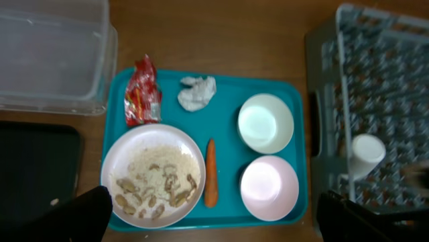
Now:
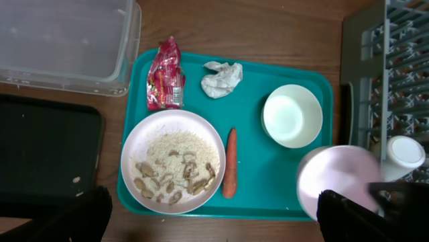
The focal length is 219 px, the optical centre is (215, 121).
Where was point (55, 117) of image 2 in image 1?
[32, 140]
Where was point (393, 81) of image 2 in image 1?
[353, 86]
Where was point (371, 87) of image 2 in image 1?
[334, 93]
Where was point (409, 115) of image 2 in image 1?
[371, 116]
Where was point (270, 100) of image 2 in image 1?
[244, 110]
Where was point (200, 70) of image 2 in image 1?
[175, 86]
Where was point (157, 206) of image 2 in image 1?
[140, 221]
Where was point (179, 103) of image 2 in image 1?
[158, 117]
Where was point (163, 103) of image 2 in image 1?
[141, 118]
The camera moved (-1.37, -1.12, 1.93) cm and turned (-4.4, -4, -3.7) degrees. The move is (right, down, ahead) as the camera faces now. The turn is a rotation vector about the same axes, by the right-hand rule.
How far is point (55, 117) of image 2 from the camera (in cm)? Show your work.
Same point in image 1: (32, 140)
Lens distortion: small
Without the rotation = (32, 140) rotated by (4.4, 4, 3.7) degrees = (57, 112)
Shift in y = 112 − 117 = -5 px, too small to triangulate
Depth ≈ 38.3 cm
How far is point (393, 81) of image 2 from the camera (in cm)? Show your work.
Same point in image 1: (353, 86)
Lens distortion: small
Without the rotation = (353, 86) rotated by (4.4, 4, 3.7) degrees = (380, 76)
Shift in x = 380 − 393 = -13 px
Pixels from centre = 380 − 215 = 165 px
Depth = (focal length × move right − pixels from centre × move ahead) / shift = (219 × (-1.37) − 165 × 1.93) / (-13) = (-300.03 − 318.45) / (-13) = -618.48 / (-13) = 47.6 cm
